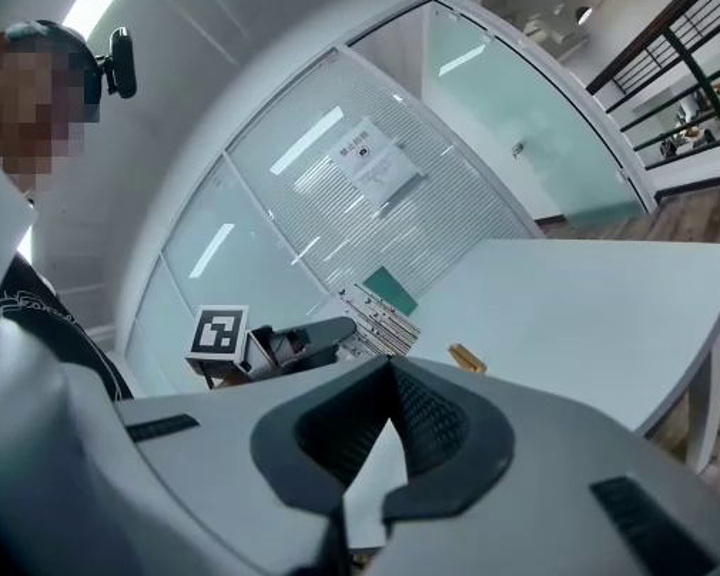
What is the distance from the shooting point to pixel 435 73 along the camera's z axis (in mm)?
1368

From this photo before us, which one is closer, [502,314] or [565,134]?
[502,314]

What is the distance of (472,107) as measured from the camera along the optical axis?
141.7 centimetres

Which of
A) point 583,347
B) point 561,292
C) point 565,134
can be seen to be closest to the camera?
point 583,347

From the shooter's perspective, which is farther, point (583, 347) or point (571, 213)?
point (571, 213)

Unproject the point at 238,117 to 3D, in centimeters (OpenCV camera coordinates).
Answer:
(-98.6, -123.8, 126.1)

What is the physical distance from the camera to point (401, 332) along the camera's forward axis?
0.31m

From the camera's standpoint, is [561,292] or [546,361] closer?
[546,361]

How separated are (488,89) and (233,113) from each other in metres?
2.11

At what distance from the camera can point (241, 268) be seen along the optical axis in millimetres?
1436

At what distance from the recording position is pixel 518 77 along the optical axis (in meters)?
0.83

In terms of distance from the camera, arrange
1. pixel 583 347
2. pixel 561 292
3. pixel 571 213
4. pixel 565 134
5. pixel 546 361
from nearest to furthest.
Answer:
1. pixel 583 347
2. pixel 546 361
3. pixel 561 292
4. pixel 565 134
5. pixel 571 213

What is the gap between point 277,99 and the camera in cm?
115.3

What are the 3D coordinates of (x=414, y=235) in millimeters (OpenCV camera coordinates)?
(288, -277, 1105)

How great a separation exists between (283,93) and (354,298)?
1674mm

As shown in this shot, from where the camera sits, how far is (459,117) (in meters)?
1.64

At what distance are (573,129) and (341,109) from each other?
1.66 meters

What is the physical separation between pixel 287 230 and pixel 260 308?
1.853ft

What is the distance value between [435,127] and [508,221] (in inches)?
26.60

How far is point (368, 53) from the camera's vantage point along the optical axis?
1.15 meters

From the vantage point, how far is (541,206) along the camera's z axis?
5.662 feet

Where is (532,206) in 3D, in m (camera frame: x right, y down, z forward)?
(1.906, -0.866, 1.810)

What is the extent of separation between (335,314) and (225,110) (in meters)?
2.03
